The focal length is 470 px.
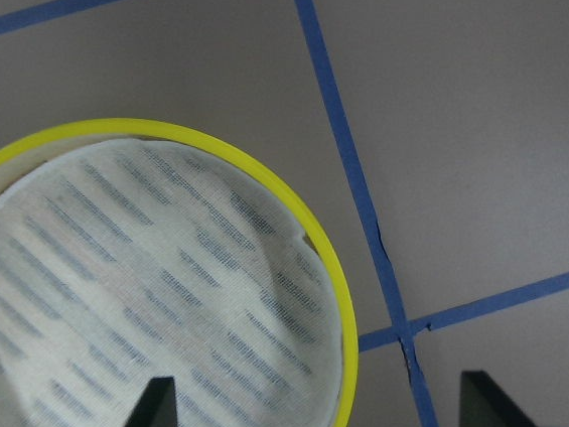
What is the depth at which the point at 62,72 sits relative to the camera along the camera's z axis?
266 millimetres

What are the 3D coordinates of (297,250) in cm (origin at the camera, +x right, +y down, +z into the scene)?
(0.7, 2.0, 25.2)

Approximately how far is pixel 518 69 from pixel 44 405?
33.2 centimetres

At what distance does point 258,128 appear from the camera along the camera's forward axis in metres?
0.272

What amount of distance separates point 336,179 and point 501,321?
133 mm

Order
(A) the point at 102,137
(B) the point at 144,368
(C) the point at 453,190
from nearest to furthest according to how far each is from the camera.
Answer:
(A) the point at 102,137
(B) the point at 144,368
(C) the point at 453,190

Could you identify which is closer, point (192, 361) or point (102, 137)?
point (102, 137)

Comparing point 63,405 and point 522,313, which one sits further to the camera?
point 522,313

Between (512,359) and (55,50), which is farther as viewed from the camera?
(512,359)

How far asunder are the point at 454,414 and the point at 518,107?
19.0 centimetres

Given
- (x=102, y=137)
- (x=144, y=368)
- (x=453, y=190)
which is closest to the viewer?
(x=102, y=137)

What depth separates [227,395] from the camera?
0.261m

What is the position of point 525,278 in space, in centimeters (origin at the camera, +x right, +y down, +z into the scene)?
(14.7, 4.0, 28.3)

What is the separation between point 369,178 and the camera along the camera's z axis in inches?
10.88

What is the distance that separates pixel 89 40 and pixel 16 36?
4.1 cm

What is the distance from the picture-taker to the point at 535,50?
27.5cm

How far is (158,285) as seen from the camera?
0.839ft

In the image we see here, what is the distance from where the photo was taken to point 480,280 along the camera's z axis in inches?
11.12

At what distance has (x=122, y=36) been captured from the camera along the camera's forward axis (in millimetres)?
266

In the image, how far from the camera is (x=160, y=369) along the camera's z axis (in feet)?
0.848

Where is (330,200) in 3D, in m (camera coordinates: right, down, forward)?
(0.027, -0.008, 0.276)

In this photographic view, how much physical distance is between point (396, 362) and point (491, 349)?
5.9cm

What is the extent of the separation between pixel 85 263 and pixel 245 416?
0.403 ft
